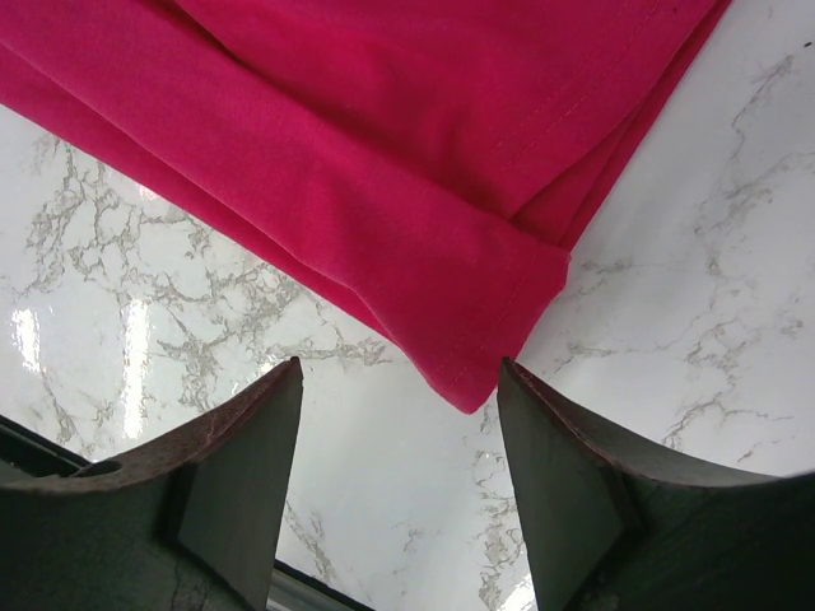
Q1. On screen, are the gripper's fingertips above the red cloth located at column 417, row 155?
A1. No.

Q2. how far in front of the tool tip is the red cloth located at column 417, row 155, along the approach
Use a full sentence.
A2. The along-axis distance from the fingertips to the red cloth located at column 417, row 155 works out to 0.070 meters.

